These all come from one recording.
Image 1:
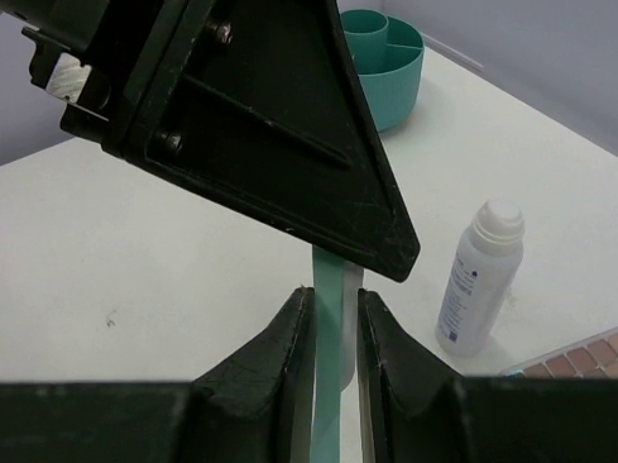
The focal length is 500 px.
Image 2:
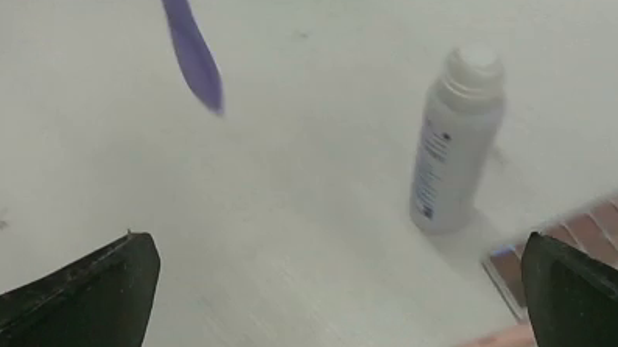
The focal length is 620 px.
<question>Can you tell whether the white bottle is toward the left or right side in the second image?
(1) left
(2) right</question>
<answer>2</answer>
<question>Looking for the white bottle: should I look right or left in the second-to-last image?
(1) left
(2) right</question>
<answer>2</answer>
